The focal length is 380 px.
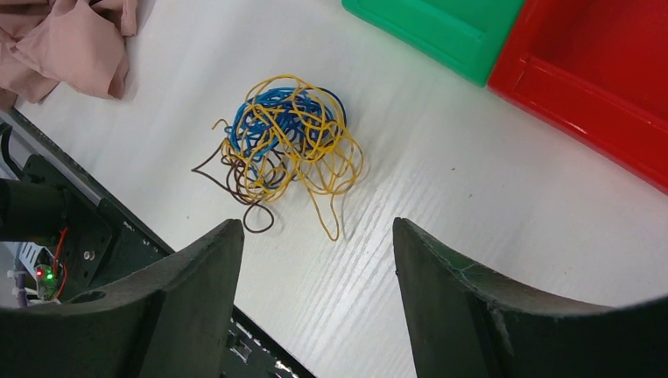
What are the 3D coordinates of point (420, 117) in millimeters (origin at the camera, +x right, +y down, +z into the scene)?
(60, -50, 267)

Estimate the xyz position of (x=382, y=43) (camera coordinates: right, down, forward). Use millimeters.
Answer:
(37, -111, 288)

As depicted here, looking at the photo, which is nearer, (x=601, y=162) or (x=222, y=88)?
(x=601, y=162)

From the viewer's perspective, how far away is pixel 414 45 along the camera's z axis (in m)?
0.25

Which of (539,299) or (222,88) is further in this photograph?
(222,88)

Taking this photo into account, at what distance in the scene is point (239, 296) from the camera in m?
0.30

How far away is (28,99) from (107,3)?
6.87 inches

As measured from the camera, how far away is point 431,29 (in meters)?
0.23

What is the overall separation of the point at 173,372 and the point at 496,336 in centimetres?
6.5

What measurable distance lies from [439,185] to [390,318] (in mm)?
94

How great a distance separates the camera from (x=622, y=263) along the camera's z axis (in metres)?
0.21

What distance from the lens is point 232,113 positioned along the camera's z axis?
33.7cm

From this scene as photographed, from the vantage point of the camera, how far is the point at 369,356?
0.26m

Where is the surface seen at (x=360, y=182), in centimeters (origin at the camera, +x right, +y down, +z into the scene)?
(1.9, -0.5, 27.7)

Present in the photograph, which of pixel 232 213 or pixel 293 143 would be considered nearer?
pixel 293 143

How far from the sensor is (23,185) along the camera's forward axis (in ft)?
1.19

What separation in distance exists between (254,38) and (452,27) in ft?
0.62

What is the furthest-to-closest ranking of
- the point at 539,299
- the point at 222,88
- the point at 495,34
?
1. the point at 222,88
2. the point at 495,34
3. the point at 539,299

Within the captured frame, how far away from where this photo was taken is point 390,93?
0.914ft

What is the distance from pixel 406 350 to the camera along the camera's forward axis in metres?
0.25

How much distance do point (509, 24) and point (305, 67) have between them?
0.17 m

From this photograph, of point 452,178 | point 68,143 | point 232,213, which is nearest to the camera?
point 452,178

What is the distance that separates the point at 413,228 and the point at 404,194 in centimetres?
13.7
